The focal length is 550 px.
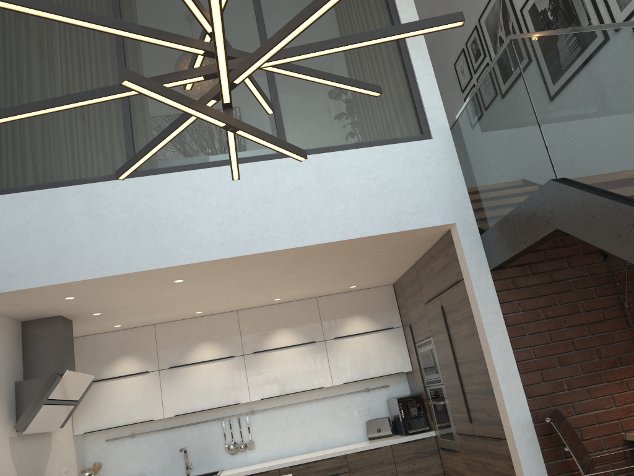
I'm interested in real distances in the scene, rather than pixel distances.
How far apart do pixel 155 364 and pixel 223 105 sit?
15.7ft

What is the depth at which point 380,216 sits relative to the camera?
405 cm

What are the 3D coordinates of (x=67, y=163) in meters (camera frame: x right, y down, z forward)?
(-1.82, -0.54, 4.00)

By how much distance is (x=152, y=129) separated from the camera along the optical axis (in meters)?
4.14

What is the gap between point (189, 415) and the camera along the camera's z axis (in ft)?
18.9

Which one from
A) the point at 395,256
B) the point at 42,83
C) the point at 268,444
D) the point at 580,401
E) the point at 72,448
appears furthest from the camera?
the point at 268,444

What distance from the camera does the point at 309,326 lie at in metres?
5.84

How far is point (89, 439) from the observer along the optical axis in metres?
5.61

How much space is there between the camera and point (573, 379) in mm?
3819

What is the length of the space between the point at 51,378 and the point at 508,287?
136 inches

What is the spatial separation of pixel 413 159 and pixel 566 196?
1.45m

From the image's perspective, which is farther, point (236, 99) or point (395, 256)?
point (395, 256)

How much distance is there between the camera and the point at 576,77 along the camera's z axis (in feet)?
9.16

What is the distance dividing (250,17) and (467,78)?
307 centimetres

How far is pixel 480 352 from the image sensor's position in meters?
4.00

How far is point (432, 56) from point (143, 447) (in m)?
5.99

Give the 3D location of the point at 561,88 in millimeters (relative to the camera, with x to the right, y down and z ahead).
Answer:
(1304, -795, 2931)

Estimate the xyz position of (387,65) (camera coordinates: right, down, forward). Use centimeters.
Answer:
(58, -141, 451)

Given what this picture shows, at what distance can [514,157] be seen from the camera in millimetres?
3506

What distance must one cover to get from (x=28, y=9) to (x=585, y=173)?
263cm

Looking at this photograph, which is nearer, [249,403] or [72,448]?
[72,448]

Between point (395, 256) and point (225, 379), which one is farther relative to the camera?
point (225, 379)

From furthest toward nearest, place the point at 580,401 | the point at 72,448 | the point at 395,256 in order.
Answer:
the point at 72,448, the point at 395,256, the point at 580,401
